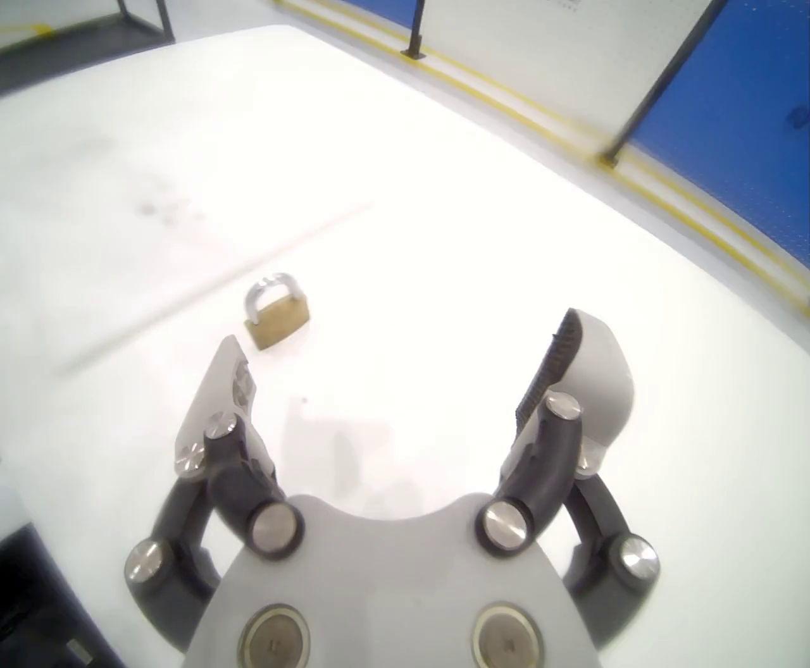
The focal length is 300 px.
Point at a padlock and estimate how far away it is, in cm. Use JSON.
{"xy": [278, 312], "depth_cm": 21.1}
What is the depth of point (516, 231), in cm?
33.5
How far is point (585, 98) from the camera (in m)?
1.559
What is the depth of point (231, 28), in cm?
169.7
